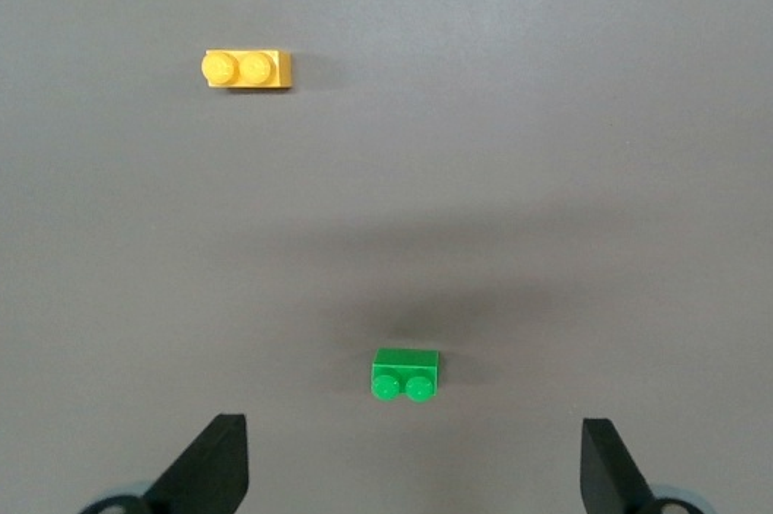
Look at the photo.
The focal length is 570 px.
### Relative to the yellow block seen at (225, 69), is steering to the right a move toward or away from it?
away from

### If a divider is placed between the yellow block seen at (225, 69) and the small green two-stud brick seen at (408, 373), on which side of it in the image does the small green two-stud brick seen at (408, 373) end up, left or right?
right

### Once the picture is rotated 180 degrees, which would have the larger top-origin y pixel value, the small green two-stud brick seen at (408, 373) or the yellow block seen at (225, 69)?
the yellow block

